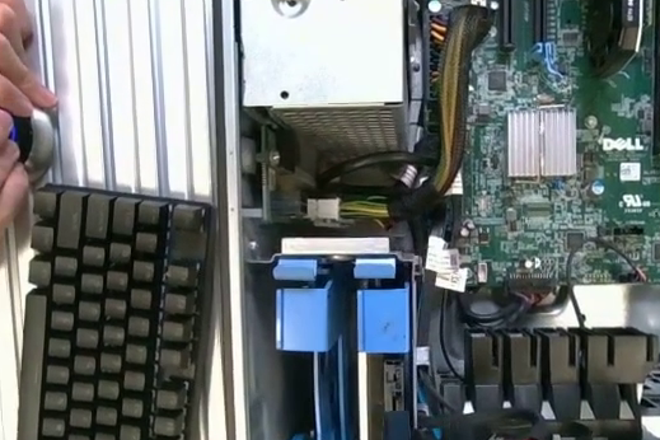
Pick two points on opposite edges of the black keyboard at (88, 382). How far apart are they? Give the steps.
Actual size ≈ 12.2 cm
Edges: (21, 378), (192, 390)
Size in pixels = sqrt((192 - 21)^2 + (390 - 378)^2) = 171 px
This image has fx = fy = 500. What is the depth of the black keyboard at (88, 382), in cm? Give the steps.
Depth = focal length * actual size / size in pixels = 500 * 12.2 / 171 = 35.7 cm
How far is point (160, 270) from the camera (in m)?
0.344
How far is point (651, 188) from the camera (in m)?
0.332
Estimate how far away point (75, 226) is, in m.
0.342
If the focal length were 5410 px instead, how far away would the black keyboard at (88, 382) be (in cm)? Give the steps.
Depth = focal length * actual size / size in pixels = 5410 * 12.2 / 171 = 386.0 cm
